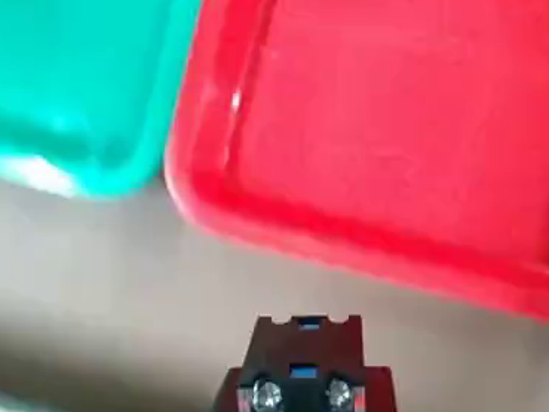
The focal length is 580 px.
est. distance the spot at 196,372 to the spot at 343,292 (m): 0.097
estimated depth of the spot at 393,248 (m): 0.299
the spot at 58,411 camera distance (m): 0.346
